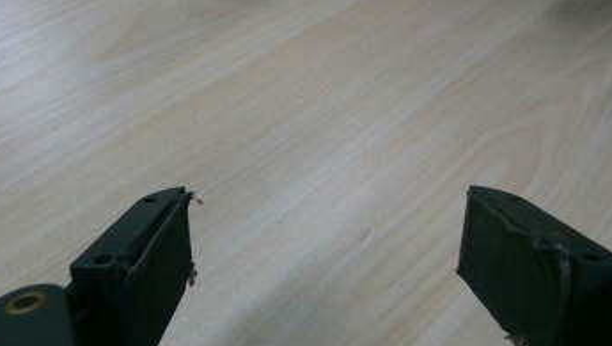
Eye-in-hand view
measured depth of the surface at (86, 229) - 5.8 inches
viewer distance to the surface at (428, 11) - 9.3 inches
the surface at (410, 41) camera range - 8.7 inches
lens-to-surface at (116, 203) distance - 6.1 inches
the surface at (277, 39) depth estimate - 8.4 inches
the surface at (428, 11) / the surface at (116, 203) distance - 8.0 inches
